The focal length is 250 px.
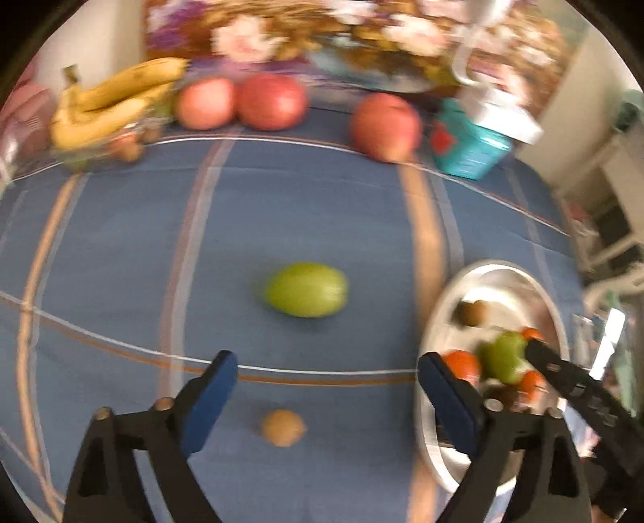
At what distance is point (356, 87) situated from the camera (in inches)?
9.37

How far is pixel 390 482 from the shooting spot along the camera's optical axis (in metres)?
0.15

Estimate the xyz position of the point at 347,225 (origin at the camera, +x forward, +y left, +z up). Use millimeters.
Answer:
(205, -18, 49)

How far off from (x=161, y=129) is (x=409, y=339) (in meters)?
0.34

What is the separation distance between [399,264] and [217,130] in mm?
243

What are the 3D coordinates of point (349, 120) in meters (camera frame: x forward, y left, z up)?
(0.267, -0.030, 0.207)

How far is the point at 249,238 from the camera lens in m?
0.19

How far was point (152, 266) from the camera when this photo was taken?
0.547ft

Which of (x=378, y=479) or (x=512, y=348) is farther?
(x=512, y=348)

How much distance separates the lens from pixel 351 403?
0.17 meters

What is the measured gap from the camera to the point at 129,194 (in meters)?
0.18

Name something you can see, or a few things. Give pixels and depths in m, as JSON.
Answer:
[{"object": "bowl", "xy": [433, 322], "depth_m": 0.165}, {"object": "small tan fruit", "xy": [283, 427], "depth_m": 0.135}]

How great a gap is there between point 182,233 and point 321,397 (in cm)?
17.0

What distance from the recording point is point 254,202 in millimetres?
198

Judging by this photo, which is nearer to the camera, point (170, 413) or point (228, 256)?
point (170, 413)

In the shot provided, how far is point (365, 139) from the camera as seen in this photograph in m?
0.22

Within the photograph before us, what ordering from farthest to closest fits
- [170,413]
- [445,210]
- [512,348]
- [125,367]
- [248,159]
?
[445,210], [248,159], [512,348], [125,367], [170,413]

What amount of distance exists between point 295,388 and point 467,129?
0.996 feet
